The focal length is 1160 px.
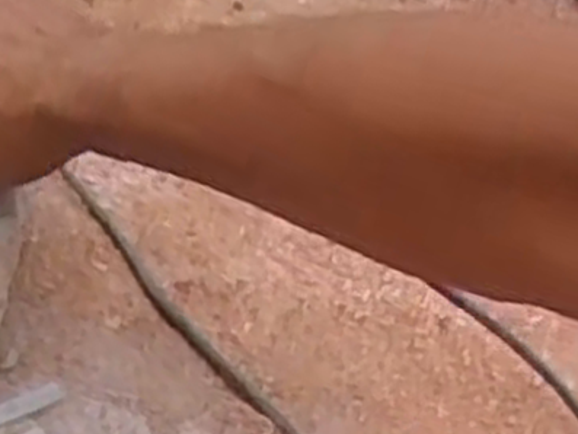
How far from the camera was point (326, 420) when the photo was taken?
1.970 ft

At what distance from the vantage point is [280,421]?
1.958 ft

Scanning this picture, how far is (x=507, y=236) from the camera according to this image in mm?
322

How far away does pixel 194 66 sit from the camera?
1.327 feet

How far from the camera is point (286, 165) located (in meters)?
0.38

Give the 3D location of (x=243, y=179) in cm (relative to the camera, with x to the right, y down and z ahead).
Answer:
(-1.6, -1.3, 40.6)

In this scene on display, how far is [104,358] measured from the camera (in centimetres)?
63.2

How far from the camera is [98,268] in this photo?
678 millimetres

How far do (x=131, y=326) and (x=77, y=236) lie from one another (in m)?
0.08

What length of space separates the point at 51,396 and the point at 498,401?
24.0 cm

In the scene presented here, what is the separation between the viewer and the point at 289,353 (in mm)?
642

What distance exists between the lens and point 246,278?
2.241 feet

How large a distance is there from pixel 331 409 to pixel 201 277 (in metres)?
0.12

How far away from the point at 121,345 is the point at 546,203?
0.38 meters

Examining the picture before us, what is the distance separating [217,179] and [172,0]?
19.33 inches

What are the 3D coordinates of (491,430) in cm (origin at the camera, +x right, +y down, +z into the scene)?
(10.8, 11.3, 60.8)

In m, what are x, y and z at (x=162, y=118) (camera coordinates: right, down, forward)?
(-0.045, -0.034, 0.412)
